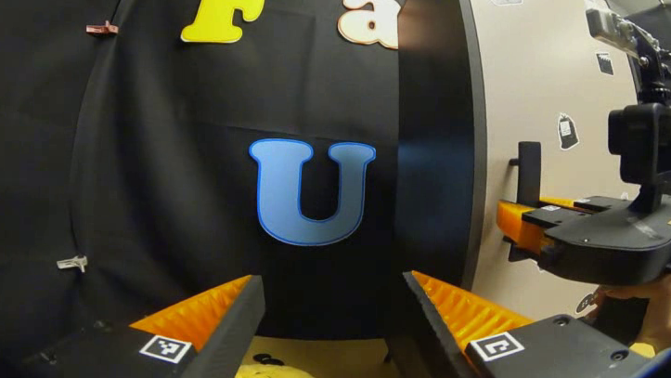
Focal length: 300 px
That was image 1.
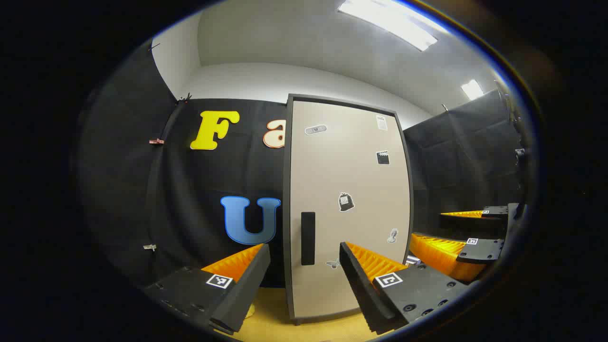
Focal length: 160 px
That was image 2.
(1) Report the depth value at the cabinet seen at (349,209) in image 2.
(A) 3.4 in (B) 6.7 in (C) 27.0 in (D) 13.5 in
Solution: (D)
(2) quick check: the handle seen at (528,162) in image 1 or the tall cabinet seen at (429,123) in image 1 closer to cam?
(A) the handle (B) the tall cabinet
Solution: (A)
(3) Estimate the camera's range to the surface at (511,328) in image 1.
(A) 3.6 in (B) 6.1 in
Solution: (A)
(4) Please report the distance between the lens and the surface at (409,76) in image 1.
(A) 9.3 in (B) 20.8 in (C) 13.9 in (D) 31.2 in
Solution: (B)
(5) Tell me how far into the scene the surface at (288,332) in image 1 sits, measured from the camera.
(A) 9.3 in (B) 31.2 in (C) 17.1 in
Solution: (B)
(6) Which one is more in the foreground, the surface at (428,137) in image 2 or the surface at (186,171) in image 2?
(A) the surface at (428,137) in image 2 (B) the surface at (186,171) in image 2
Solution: (B)
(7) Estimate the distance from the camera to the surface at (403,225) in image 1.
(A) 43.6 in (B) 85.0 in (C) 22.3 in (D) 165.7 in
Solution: (C)
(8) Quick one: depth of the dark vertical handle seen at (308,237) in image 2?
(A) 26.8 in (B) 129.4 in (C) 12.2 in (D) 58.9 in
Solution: (C)
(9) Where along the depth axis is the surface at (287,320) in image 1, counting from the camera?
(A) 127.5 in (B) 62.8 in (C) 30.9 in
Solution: (C)
